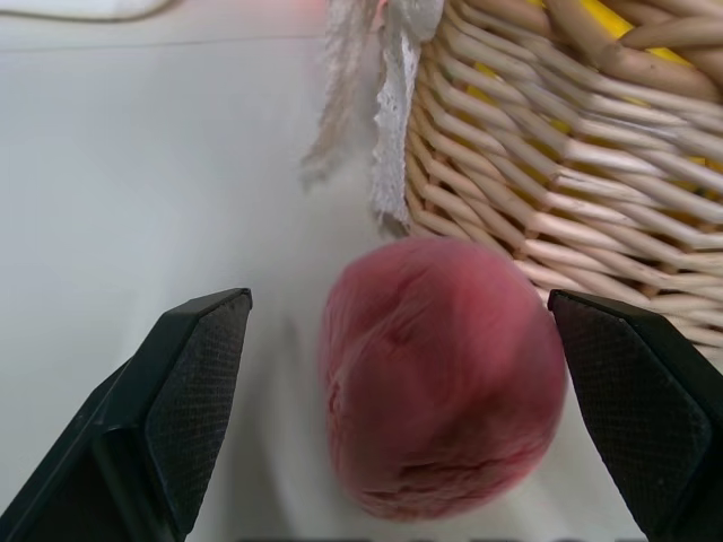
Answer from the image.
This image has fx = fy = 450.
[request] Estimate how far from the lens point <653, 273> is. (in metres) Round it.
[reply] Approx. 0.11 metres
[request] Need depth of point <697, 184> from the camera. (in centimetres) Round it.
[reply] Approx. 9 centimetres
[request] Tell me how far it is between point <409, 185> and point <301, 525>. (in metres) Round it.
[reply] Approx. 0.10 metres
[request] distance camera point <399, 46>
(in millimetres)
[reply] Approx. 120 millimetres
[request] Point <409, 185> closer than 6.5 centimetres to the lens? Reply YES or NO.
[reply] NO
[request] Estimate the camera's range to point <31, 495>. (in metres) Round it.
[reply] Approx. 0.05 metres
